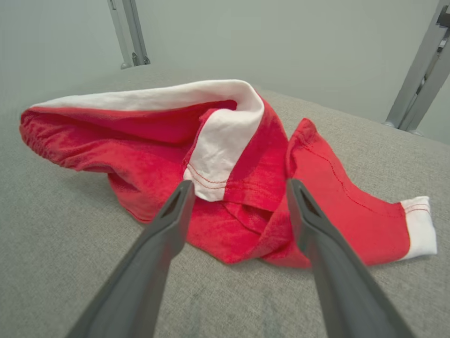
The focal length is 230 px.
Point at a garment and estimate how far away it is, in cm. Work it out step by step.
Pixel: (236, 174)
Edges: (192, 245), (273, 109)
Span in pixels = sqrt((273 - 192)^2 + (245 - 109)^2) = 158 px
True span ≈ 12.5 cm
Distance from the camera = focal length * true span / span in pixels = 230 * 12.5 / 158 = 18.2 cm
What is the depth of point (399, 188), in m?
0.23
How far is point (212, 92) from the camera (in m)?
0.17
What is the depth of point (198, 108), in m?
0.18
